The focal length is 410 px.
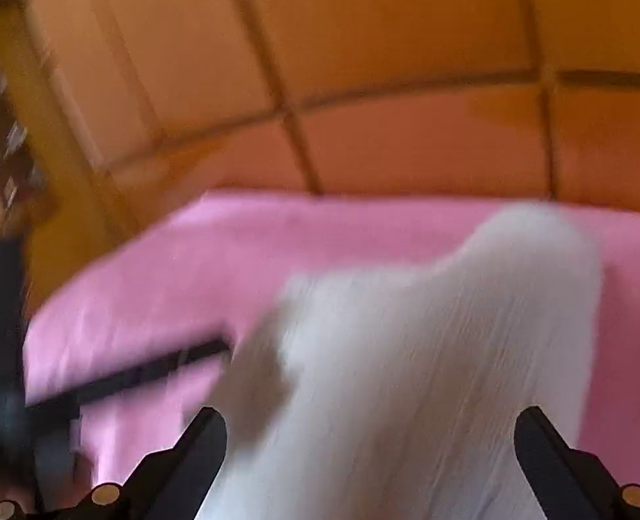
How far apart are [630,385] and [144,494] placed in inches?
10.79

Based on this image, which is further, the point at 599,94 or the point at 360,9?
the point at 360,9

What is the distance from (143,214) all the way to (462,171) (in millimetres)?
872

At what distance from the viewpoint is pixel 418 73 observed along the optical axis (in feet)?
1.45

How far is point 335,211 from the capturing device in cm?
56.5

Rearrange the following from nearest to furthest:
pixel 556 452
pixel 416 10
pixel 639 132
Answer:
pixel 556 452, pixel 639 132, pixel 416 10

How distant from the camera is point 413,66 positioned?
0.44 m

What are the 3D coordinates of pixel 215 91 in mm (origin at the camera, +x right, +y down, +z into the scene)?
(-179, -284, 628)

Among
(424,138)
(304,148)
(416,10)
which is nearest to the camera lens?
(416,10)

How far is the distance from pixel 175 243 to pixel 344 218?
0.30 metres

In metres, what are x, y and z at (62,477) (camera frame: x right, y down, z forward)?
(-0.137, 0.105, 0.157)

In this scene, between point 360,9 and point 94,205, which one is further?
point 94,205

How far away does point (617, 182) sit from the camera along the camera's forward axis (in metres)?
0.37

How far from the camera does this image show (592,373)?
0.22 m

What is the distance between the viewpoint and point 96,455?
0.33m

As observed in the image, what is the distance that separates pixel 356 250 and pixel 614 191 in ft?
1.05

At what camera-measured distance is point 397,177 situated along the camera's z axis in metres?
0.56

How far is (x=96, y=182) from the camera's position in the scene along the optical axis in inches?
44.19

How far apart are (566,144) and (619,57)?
0.13 metres

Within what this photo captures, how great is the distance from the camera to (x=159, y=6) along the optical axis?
55.9 cm

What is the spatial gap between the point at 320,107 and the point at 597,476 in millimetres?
554

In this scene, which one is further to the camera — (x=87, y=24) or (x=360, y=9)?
(x=87, y=24)

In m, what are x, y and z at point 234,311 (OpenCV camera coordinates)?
(-0.096, 0.056, 0.447)
